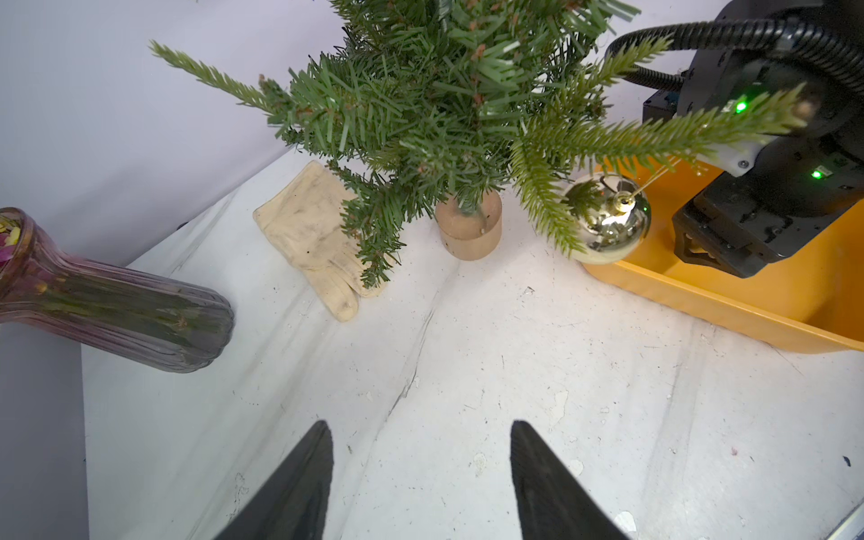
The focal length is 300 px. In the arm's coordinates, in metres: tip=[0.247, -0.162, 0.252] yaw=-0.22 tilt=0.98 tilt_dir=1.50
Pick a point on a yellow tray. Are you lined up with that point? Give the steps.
Yellow tray: at (712, 295)
Spot straight below the gripper: (479, 440)
Gap right in the picture ≈ 0.203 m
Gap up in the picture ≈ 0.096 m
Picture right, in the arm's axes = (cos(yaw), sin(yaw)) = (cos(-0.22), sin(-0.22)) = (0.976, -0.218)
Picture up, in the arm's axes = (-sin(yaw), cos(yaw)) = (0.218, 0.976)
Move = gap right × picture right + gap up × picture up = 0.203 × (0.976, -0.218) + 0.096 × (0.218, 0.976) = (0.219, 0.049) m
Goal = tip + move = (0.247, -0.162) + (0.219, 0.049) = (0.466, -0.113) m
Distance to move = √(0.219² + 0.049²) = 0.224 m
Lined up (within 0.02 m)? 0.224 ≥ 0.02, so no
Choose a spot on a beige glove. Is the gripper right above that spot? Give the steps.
Beige glove: at (298, 220)
Spot straight below the gripper: (479, 440)
Gap right in the picture ≈ -0.243 m
Gap up in the picture ≈ 0.277 m
Picture right, in the arm's axes = (cos(yaw), sin(yaw)) = (cos(-0.22), sin(-0.22)) = (0.976, -0.218)
Picture up, in the arm's axes = (-sin(yaw), cos(yaw)) = (0.218, 0.976)
Move = gap right × picture right + gap up × picture up = -0.243 × (0.976, -0.218) + 0.277 × (0.218, 0.976) = (-0.177, 0.323) m
Goal = tip + move = (0.247, -0.162) + (-0.177, 0.323) = (0.070, 0.161) m
Distance to move = √((-0.177)² + 0.323²) = 0.368 m
Lined up (within 0.02 m)? 0.368 ≥ 0.02, so no
